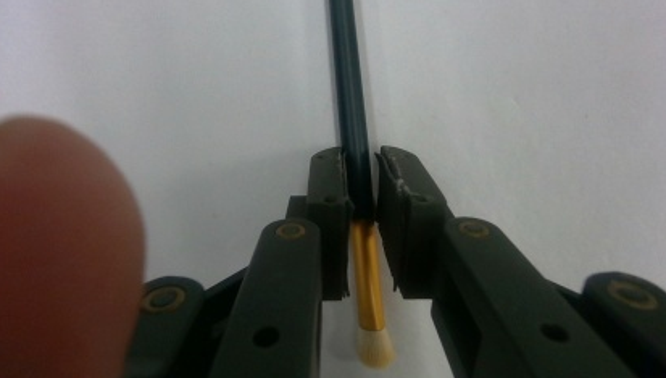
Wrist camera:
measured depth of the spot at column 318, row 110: 0.105 m
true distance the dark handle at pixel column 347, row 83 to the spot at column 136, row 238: 0.078 m
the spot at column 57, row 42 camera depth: 0.101 m
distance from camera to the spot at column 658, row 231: 0.114 m
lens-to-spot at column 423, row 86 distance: 0.105 m
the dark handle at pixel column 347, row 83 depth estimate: 0.102 m
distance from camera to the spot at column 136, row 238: 0.106 m
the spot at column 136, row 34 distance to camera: 0.101 m
